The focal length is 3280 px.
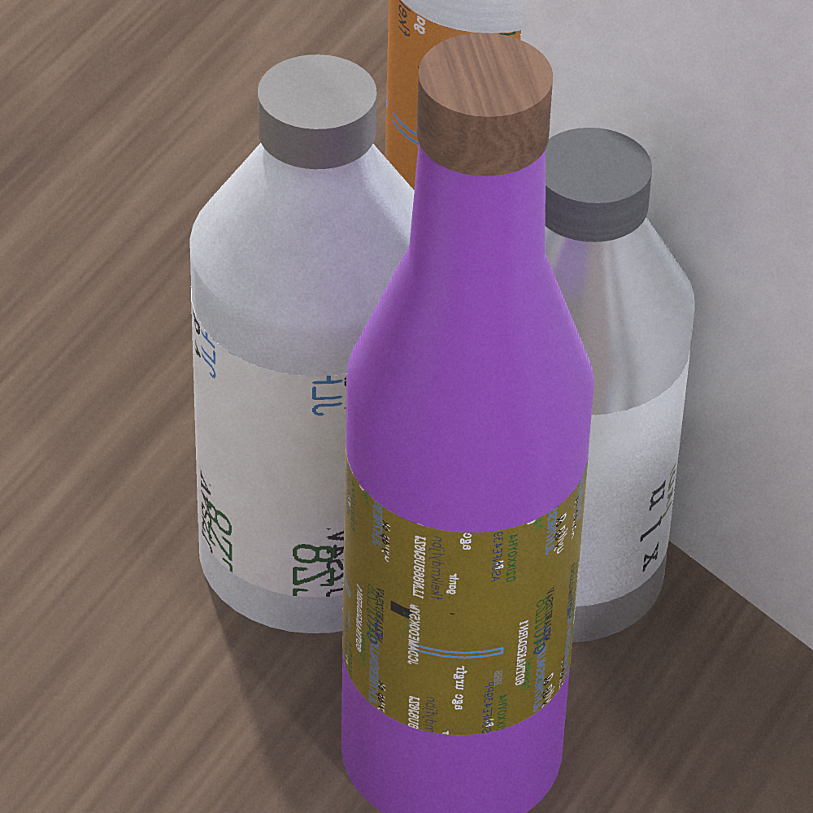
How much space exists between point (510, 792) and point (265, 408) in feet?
0.393

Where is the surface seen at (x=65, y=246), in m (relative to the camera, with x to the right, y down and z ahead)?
(-0.107, -0.050, 1.033)

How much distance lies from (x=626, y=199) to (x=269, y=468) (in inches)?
4.91

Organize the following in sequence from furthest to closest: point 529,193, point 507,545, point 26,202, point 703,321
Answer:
1. point 26,202
2. point 703,321
3. point 507,545
4. point 529,193

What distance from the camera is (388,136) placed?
39.60 inches

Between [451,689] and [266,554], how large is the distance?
0.302 ft

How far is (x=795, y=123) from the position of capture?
81.5 cm

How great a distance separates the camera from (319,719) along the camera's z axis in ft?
2.937

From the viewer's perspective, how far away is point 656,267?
33.41 inches

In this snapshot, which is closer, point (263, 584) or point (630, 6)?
point (630, 6)

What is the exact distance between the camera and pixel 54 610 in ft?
3.024

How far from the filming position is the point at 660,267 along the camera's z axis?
85.0cm

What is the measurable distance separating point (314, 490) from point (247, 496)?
0.020 meters

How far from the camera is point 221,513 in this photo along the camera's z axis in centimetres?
90.1

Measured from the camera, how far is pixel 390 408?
30.48 inches

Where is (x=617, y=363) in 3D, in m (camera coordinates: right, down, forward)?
(0.054, -0.011, 0.846)

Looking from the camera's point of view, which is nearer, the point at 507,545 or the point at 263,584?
the point at 507,545
